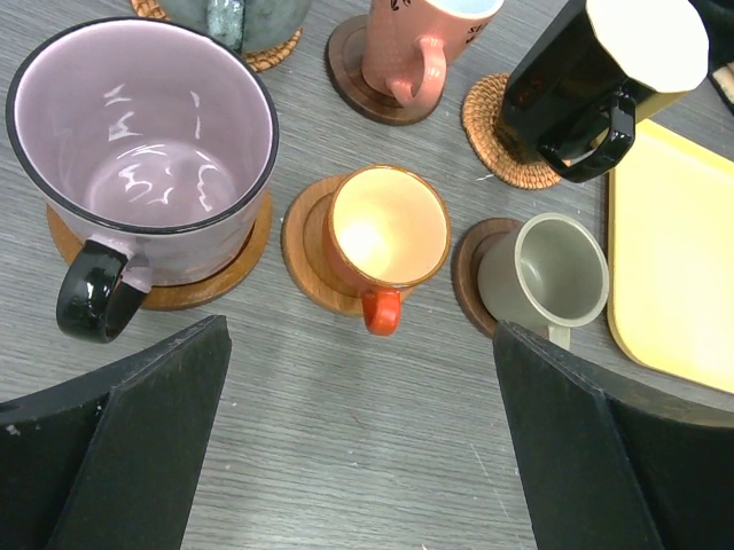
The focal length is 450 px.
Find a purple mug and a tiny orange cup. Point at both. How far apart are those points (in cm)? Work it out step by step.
Purple mug: pixel (143, 125), depth ≈ 21.1 cm
Tiny orange cup: pixel (385, 222), depth ≈ 22.2 cm
Offset in the image plane ≈ 12.3 cm
Depth offset = 22.2 - 21.1 = 1.1 cm
Total distance = sqrt(offset in the image plane^2 + depth offset^2) = sqrt(12.3^2 + 1.1^2) = 12.3 cm
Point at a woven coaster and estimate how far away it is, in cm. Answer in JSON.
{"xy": [264, 63], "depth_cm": 28.6}
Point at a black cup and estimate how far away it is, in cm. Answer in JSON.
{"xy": [569, 94], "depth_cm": 26.0}
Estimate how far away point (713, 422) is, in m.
0.064
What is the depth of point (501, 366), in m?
0.142
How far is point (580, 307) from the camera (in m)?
0.264
